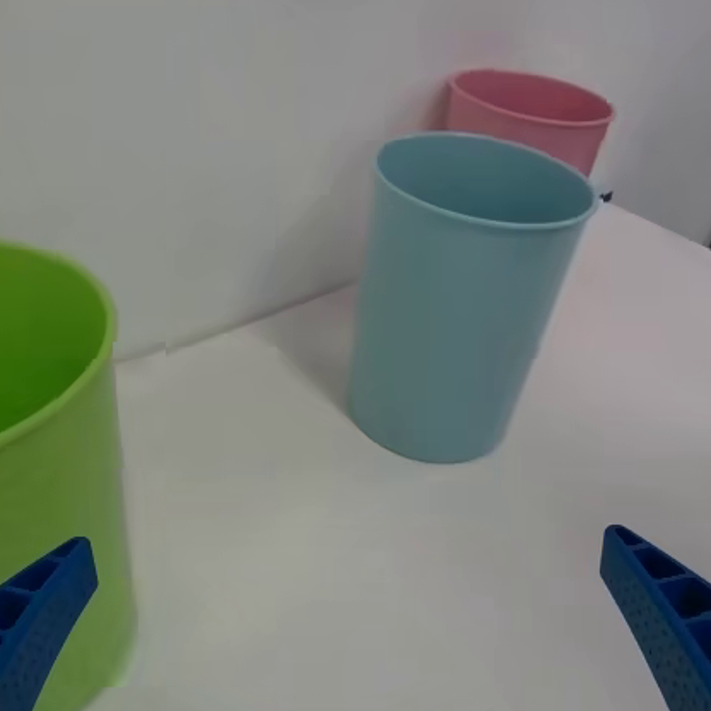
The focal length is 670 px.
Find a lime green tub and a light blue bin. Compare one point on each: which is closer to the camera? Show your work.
Lime green tub: at (16, 462), depth ~ 24.4 cm
Light blue bin: at (450, 308), depth ~ 46.5 cm
Comparison: 24.4 < 46.5
Answer: lime green tub
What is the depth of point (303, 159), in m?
0.627
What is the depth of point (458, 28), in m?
0.665
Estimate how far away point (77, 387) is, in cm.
26.0
